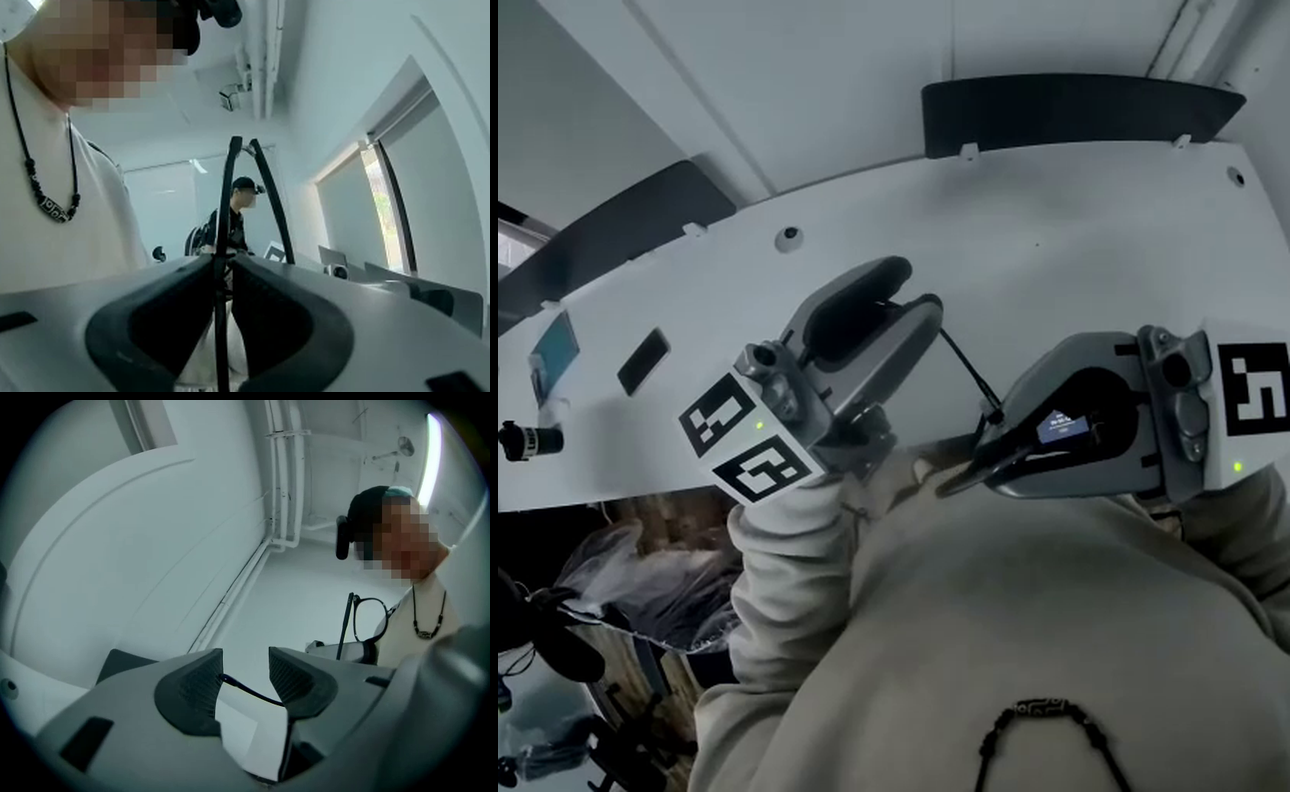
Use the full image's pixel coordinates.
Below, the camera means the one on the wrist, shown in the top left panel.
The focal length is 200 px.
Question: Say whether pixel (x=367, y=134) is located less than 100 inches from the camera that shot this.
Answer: Yes.

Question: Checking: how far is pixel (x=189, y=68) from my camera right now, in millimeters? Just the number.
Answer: 2543

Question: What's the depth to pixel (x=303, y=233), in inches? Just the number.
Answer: 95.6

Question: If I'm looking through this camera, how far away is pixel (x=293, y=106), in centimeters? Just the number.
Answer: 237.1

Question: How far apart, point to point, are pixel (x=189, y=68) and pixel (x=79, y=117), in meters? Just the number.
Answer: 2.388

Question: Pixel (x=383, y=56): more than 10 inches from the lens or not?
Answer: Yes.

